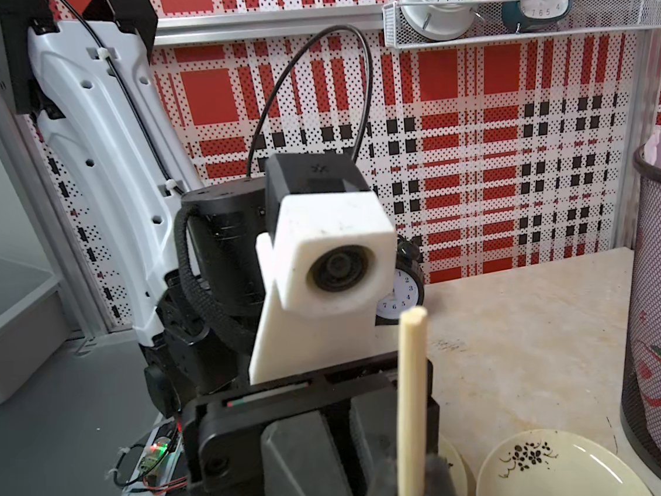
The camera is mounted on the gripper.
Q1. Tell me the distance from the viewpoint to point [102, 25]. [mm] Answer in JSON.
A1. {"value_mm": 319}

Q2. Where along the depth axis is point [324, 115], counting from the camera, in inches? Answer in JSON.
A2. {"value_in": 26.3}

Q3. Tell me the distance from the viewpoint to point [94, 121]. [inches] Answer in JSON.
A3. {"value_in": 12.0}

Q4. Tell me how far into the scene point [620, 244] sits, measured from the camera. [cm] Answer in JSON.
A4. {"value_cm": 75.2}

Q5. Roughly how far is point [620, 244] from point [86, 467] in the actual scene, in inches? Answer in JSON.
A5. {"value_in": 37.8}

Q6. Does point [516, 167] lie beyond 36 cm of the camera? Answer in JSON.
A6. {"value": true}

